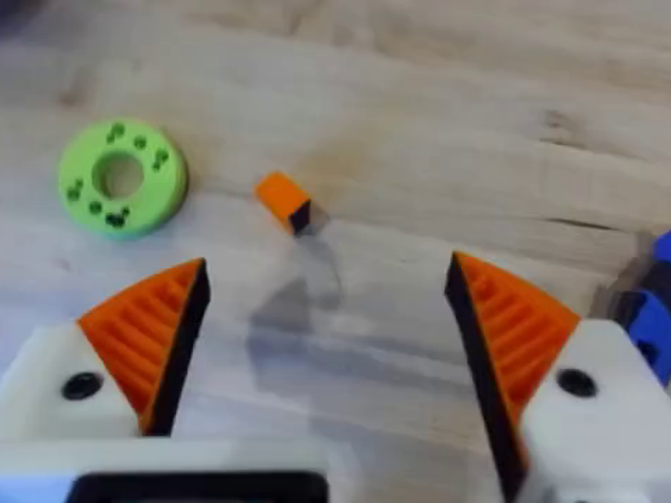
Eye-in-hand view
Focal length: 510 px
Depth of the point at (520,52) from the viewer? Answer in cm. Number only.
40.5
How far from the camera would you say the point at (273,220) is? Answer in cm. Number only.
38.5
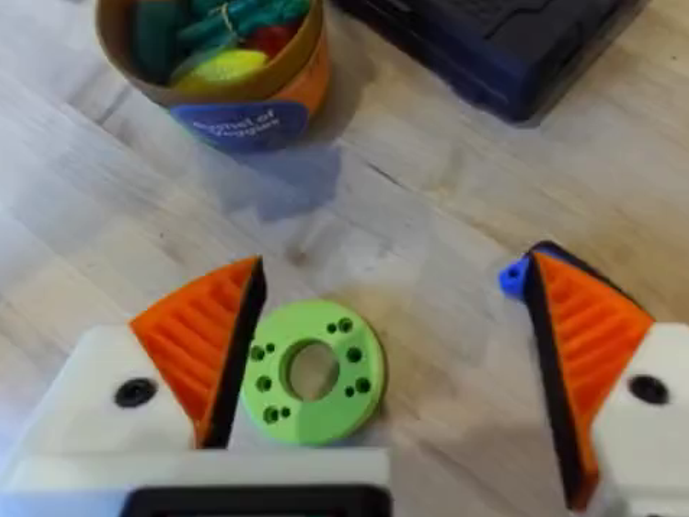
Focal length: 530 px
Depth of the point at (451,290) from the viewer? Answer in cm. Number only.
34.2
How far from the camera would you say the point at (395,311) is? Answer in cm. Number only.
34.4
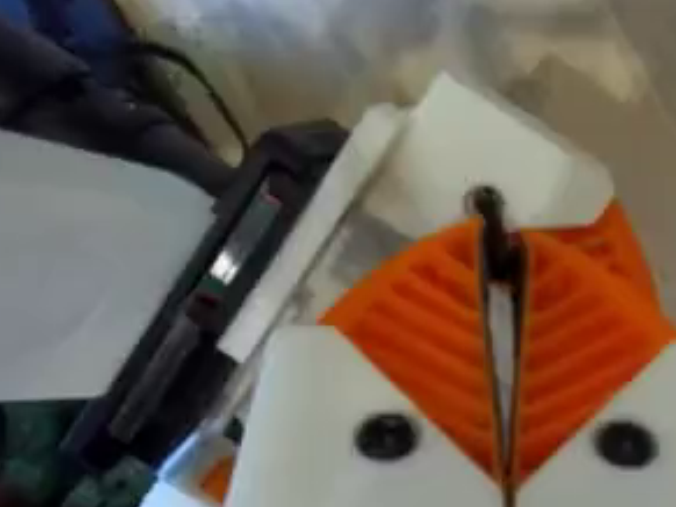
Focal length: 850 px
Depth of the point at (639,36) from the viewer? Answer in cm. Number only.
34.1
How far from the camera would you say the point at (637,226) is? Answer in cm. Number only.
36.3
